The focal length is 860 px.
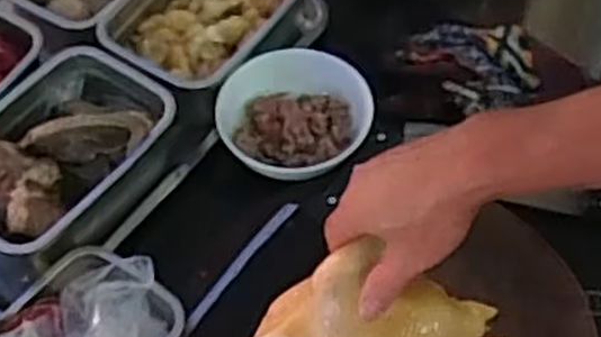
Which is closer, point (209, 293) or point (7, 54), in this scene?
point (209, 293)

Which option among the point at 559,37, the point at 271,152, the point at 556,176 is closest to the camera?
the point at 556,176

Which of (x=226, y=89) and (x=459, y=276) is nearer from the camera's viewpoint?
(x=459, y=276)

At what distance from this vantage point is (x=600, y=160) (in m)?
0.51

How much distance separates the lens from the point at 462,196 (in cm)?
52.9

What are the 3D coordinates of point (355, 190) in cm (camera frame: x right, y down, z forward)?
(3.7, 1.5, 58.3)

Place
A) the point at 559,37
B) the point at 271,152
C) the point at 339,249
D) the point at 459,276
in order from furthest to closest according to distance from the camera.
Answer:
the point at 559,37
the point at 271,152
the point at 459,276
the point at 339,249

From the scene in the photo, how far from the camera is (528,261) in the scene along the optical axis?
0.72 m

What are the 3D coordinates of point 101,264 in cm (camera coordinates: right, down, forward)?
(-17.0, 8.2, 72.4)

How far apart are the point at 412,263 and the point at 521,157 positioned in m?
0.11

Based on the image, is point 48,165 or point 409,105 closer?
point 48,165

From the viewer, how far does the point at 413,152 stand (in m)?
0.56

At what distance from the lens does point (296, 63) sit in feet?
2.73

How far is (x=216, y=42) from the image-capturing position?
84.9 cm

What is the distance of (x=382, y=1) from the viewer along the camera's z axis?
1.00m

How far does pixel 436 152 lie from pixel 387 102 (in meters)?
0.33

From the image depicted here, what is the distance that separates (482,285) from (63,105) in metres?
0.42

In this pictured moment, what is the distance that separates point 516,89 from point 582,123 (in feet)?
1.19

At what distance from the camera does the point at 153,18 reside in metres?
0.86

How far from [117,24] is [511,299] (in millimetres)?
467

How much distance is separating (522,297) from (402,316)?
0.14 meters

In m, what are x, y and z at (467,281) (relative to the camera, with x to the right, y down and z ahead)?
(0.135, 0.092, 0.699)

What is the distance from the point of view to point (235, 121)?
0.84 meters
